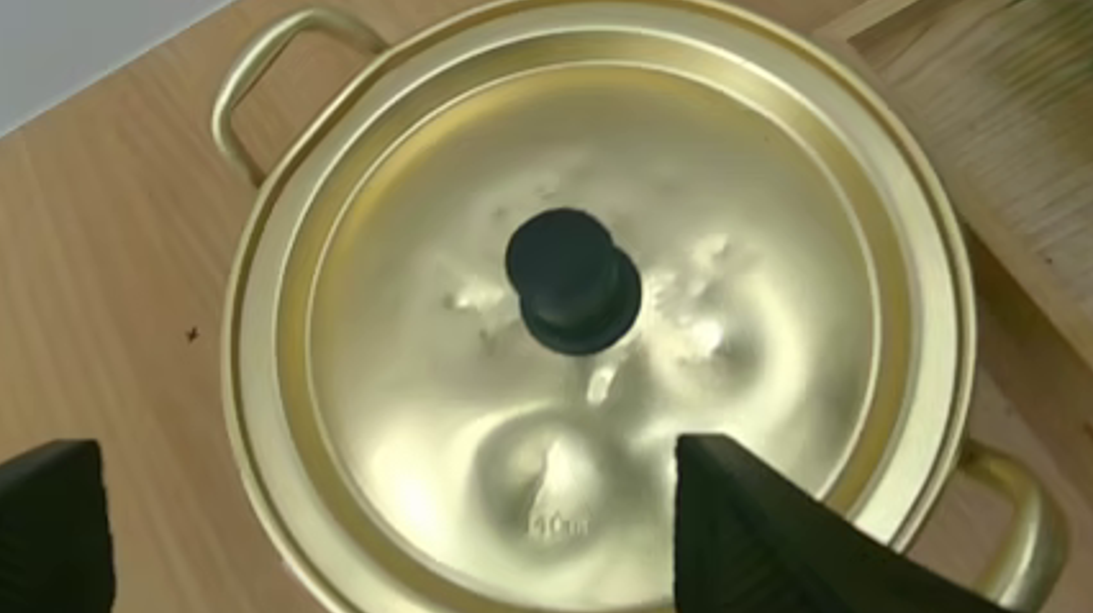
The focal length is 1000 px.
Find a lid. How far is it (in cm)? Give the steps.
Pixel: (593, 226)
Opposite edges: (281, 545), (898, 126)
Span in pixels = √((898 − 281)² + (545 − 126)²) = 746 px
True span ≈ 16.8 cm
Depth = focal length × true span ÷ span in pixels = 1000 × 16.8 ÷ 746 = 22.5 cm
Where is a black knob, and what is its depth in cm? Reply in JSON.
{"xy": [576, 283], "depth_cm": 20.1}
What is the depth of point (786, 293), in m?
0.22
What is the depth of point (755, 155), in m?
0.24
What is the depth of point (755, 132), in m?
0.24
